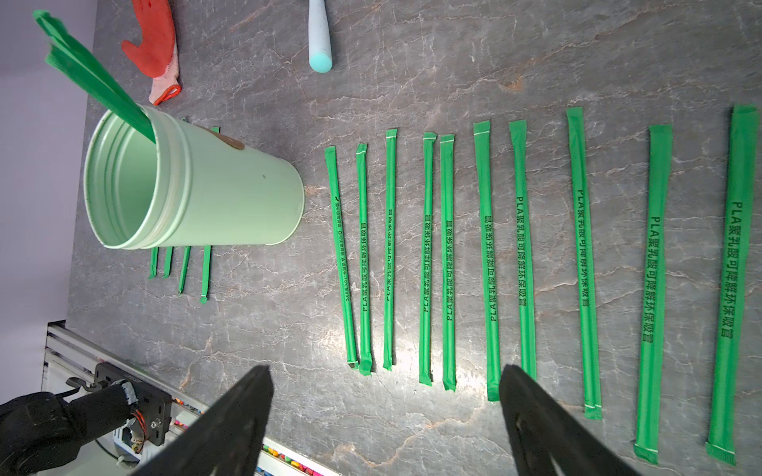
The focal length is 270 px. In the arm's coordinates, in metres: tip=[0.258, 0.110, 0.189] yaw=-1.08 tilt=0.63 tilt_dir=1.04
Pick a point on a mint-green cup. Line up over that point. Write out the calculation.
Mint-green cup: at (183, 190)
Going straight down, the gripper lands at: (448, 300)
Offset right in the image ≈ -0.176 m
Offset up in the image ≈ 0.085 m
Image right, in the arm's axes = (cos(yaw), sin(yaw)) = (cos(-1.08), sin(-1.08)) = (0.471, -0.882)
Image up, in the arm's axes = (-sin(yaw), cos(yaw)) = (0.882, 0.471)
Move = offset right × image right + offset up × image up = -0.176 × (0.471, -0.882) + 0.085 × (0.882, 0.471) = (-0.008, 0.195) m
Target = tip + move = (0.258, 0.110) + (-0.008, 0.195) = (0.250, 0.305) m
Length of the move = √((-0.008)² + 0.195²) = 0.195 m
Lined up before moving (within 0.02 m)? 0.195 ≥ 0.02, so no
